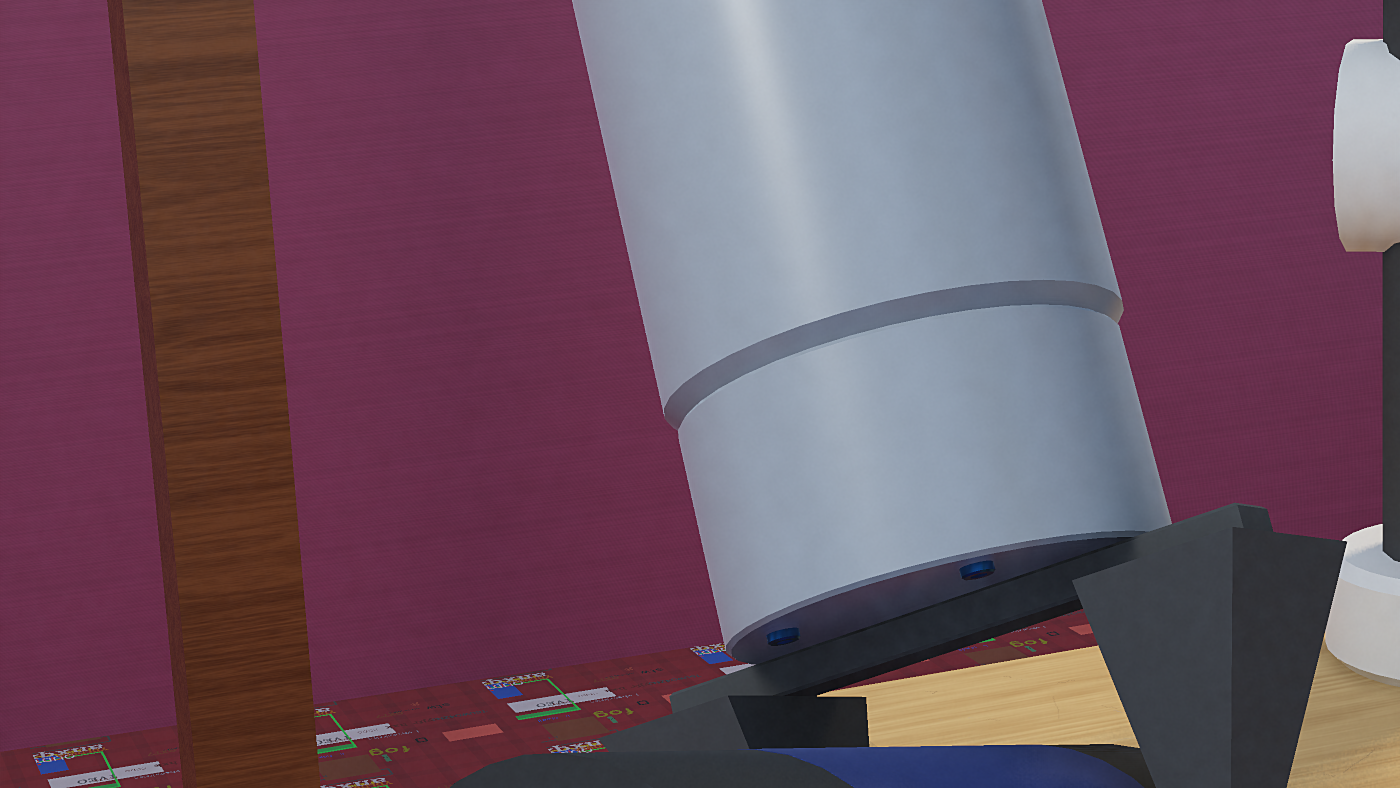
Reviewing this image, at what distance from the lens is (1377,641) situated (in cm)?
89.8

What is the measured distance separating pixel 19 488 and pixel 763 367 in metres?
2.91

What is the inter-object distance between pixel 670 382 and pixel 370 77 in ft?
9.43

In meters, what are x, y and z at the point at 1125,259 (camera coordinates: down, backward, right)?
(-0.168, -3.606, 0.531)

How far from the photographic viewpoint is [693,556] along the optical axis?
3.50 metres

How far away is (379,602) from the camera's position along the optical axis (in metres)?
3.38

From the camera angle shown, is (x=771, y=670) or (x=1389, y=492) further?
(x=1389, y=492)

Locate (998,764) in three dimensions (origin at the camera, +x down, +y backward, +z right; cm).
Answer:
(5.0, -39.2, 4.0)

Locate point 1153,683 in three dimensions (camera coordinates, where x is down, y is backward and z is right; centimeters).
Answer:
(4.0, -39.9, 6.3)

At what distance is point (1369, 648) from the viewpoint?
901 millimetres

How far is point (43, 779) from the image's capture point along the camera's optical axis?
3.18 m

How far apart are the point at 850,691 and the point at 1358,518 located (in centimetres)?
297.9

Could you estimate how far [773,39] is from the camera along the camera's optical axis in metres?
0.42

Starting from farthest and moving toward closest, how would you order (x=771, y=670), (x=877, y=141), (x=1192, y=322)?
(x=1192, y=322) > (x=771, y=670) > (x=877, y=141)

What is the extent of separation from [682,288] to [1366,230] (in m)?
0.50

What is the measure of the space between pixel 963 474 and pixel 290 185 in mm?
2904

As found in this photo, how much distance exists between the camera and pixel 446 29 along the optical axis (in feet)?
10.75

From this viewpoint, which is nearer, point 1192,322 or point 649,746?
point 649,746

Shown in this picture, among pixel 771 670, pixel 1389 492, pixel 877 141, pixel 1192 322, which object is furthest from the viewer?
pixel 1192 322

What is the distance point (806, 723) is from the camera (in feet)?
1.47

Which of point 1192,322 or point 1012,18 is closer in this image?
point 1012,18

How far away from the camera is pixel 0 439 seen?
126.28 inches

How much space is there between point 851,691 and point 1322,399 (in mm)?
2913
